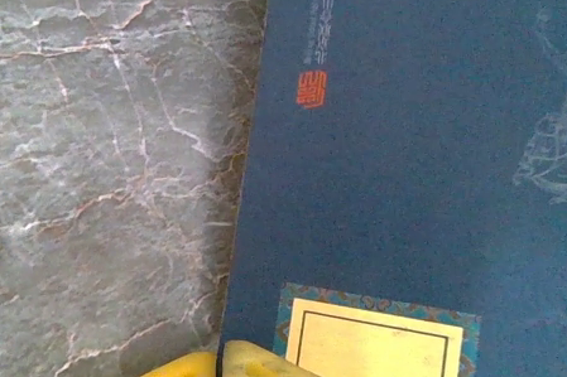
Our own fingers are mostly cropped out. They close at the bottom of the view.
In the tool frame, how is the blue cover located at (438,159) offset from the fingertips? 3.5 cm right; 4.1 cm up; 0.9 cm forward.
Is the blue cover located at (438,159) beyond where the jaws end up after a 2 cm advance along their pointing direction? No.
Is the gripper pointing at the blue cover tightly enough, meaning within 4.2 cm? No.
